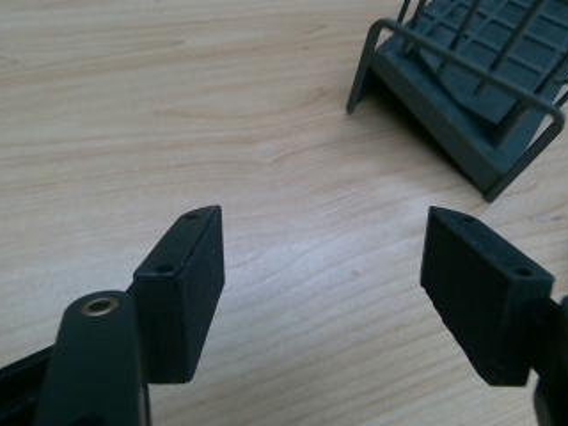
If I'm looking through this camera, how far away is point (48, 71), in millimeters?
214 mm.
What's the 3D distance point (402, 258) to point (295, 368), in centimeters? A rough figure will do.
7 cm.
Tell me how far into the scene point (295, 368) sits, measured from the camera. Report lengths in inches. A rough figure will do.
6 in.
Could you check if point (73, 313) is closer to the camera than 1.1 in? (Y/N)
N.
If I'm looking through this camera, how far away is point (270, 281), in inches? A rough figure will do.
7 in.
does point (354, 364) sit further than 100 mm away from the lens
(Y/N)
Y.
